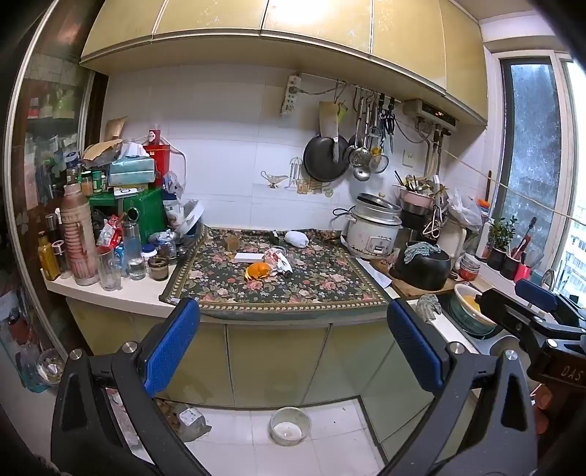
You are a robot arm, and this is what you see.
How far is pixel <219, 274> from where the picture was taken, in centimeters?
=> It's roughly 74.3 cm from the lens.
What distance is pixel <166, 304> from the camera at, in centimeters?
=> Looks like 54.2 cm.
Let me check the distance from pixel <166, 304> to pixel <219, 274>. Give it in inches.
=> The distance is about 9.2 in.
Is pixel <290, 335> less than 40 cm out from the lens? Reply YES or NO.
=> NO
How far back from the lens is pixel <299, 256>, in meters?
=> Approximately 0.961 m.
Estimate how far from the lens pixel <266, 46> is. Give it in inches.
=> About 23.0 in from the camera.
